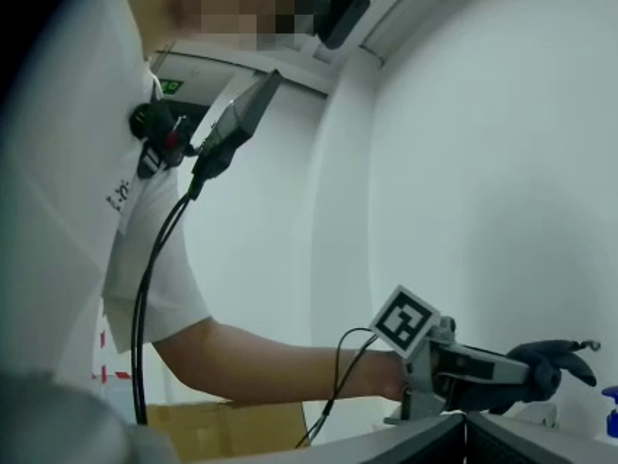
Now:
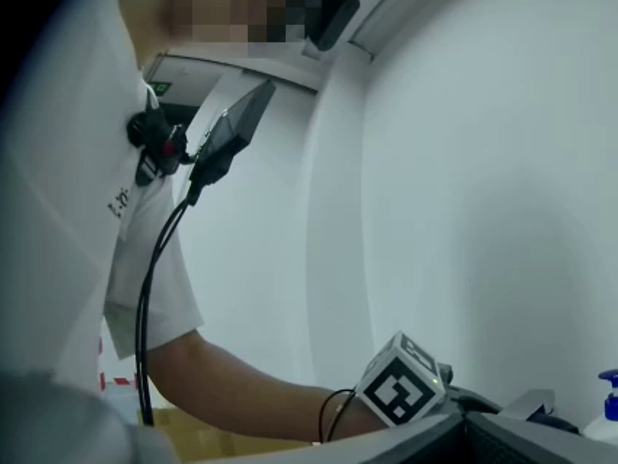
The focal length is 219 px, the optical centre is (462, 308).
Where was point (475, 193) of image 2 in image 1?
[482, 201]
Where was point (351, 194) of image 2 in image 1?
[359, 199]
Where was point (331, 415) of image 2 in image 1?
moved
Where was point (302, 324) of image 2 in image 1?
[304, 327]
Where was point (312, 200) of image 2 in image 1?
[319, 203]
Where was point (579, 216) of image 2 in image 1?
[586, 227]
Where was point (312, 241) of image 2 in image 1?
[318, 244]
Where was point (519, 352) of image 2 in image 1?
hidden
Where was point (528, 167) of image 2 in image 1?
[535, 176]
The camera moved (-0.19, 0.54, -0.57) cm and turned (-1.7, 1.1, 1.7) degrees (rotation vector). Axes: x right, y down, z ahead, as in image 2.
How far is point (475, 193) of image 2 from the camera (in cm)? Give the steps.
Same point in image 1: (482, 201)
Lens distortion: too large to triangulate
Depth by eye ≈ 43.8 cm
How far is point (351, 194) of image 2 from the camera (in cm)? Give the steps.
Same point in image 1: (359, 199)
Lens distortion: too large to triangulate
Depth by eye ≈ 75.0 cm
